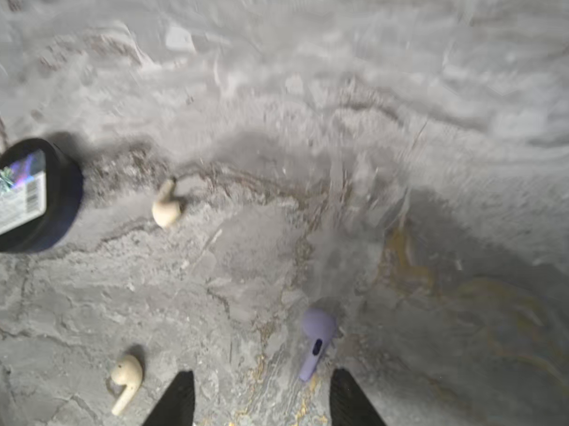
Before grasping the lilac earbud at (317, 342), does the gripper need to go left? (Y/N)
N.
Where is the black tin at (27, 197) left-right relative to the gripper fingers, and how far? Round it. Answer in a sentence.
The arm's lateral step to align the jaws with the black tin at (27, 197) is 17 cm left.
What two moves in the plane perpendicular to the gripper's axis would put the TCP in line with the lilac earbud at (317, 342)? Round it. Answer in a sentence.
The in-plane displacement from the gripper axis to the lilac earbud at (317, 342) amounts to 2 cm right and 3 cm down.
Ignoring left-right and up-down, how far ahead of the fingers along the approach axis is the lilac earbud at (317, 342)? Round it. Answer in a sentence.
Ignoring sideways offset, the lilac earbud at (317, 342) is ahead of the fingertips along the gripper's pointing direction by 5 cm.
